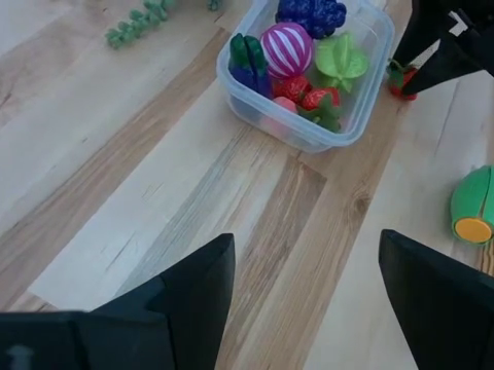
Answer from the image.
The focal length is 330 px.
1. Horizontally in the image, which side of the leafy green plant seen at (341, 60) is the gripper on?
left
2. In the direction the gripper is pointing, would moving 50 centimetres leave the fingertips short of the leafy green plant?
no
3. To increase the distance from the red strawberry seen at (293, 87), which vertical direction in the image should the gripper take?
down
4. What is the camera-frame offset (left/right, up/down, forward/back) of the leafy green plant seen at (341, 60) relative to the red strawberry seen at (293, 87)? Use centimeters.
right: 4.2 centimetres, up: 2.7 centimetres and forward: 0.9 centimetres
